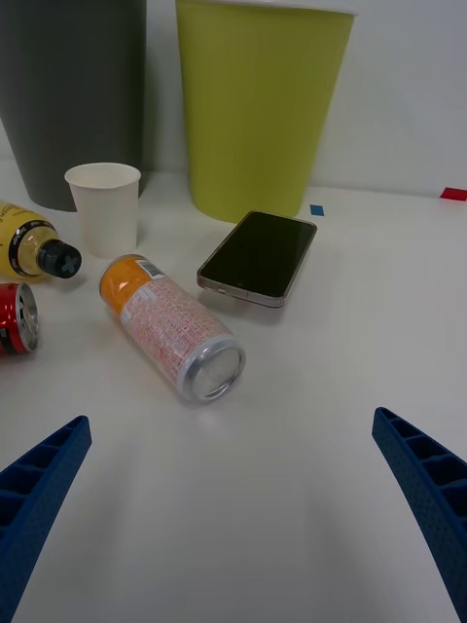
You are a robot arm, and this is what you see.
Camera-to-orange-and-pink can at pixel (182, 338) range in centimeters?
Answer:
24.8
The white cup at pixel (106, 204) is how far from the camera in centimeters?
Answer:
36.2
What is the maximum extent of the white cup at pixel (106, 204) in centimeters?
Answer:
9.8
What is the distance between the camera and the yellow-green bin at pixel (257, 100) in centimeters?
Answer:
39.9
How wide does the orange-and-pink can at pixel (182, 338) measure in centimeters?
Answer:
5.1
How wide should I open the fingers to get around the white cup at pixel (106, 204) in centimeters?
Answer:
5.9
